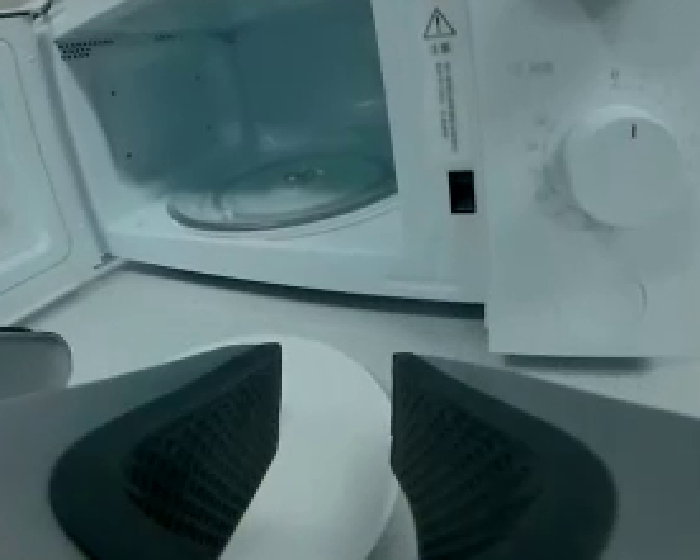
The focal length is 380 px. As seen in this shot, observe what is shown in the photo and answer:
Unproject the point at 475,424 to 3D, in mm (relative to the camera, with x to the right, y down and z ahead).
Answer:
(24, 28, 73)

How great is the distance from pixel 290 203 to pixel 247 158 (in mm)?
216

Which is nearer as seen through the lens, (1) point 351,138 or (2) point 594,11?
(2) point 594,11

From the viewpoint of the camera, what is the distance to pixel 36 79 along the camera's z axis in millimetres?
231

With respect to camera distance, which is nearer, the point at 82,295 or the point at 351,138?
the point at 82,295

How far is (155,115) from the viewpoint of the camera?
14.06 inches

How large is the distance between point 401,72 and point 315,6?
30.8cm

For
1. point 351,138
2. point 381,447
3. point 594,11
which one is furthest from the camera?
point 351,138

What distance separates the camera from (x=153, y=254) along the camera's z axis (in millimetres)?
306

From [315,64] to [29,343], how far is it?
420 millimetres

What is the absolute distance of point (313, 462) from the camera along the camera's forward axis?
167mm

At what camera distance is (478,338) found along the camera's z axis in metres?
0.21

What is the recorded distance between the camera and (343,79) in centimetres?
41.2

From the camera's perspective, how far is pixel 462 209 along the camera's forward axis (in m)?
0.18

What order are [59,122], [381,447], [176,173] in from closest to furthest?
[381,447]
[59,122]
[176,173]

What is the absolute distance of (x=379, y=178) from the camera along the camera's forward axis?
0.32 meters

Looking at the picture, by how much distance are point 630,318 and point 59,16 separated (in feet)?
1.37

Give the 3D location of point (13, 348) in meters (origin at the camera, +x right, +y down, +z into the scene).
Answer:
(-0.110, 0.030, 0.107)

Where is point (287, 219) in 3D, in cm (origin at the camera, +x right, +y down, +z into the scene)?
(-4.6, -4.3, 27.6)

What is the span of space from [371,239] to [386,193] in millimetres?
73

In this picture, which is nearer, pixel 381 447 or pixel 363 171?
pixel 381 447

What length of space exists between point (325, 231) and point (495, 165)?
0.462 ft

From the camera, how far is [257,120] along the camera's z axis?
485mm
